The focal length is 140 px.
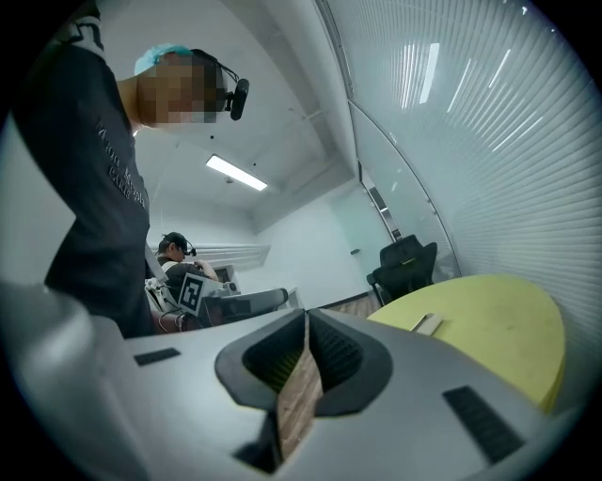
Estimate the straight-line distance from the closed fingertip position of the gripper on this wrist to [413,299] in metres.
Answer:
0.83

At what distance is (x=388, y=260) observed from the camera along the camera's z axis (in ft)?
3.12

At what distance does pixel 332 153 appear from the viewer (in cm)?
322.7

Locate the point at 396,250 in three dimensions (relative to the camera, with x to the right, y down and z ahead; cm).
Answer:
(63.6, 8.4, 89.2)

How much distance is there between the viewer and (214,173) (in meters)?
2.36

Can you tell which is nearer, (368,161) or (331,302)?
(368,161)

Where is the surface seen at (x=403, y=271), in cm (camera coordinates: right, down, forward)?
(71.1, 23.6, 89.2)

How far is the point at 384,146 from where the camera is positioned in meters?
1.04

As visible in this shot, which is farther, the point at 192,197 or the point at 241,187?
the point at 241,187

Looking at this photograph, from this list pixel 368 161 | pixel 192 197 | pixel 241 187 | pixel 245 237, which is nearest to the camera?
pixel 368 161

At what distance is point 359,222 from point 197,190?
138.71 inches

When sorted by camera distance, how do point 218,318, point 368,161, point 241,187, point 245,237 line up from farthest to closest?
point 245,237
point 241,187
point 368,161
point 218,318

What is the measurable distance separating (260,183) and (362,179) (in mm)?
2169

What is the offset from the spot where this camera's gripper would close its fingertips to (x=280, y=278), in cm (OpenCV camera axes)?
(-64.2, 98.8, 344.8)

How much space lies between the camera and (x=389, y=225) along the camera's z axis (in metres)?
2.71

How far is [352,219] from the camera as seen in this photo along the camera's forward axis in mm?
2978

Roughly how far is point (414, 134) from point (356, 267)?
8.671 ft

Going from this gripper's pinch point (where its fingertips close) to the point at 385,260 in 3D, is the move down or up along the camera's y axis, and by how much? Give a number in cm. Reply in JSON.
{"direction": "down", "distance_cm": 11.3}

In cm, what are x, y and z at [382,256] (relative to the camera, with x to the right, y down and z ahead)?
(57.2, 13.1, 97.9)

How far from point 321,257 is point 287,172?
227.2cm

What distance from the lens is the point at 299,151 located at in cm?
290.9

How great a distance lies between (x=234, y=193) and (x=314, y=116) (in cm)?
243.3

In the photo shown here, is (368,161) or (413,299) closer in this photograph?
(413,299)

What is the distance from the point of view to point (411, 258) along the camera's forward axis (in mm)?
809

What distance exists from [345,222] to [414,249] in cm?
223.7

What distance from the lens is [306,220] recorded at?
338.0cm

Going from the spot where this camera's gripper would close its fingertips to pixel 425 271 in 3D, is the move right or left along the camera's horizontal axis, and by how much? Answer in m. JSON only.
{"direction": "right", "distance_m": 0.920}
